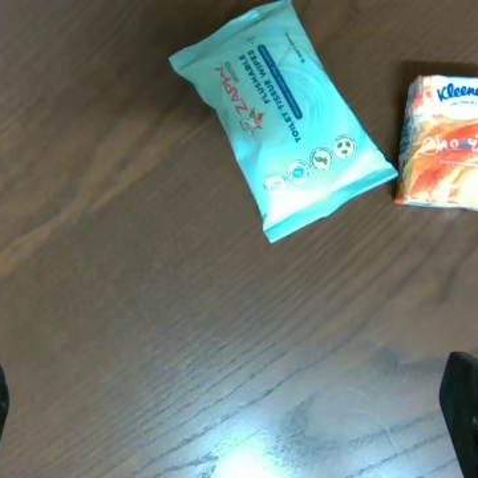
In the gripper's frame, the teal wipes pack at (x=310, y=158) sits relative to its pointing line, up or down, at 0.8 cm up.
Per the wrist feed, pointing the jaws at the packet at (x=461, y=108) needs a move up.
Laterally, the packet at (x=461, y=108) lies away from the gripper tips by 13.6 cm to the right.
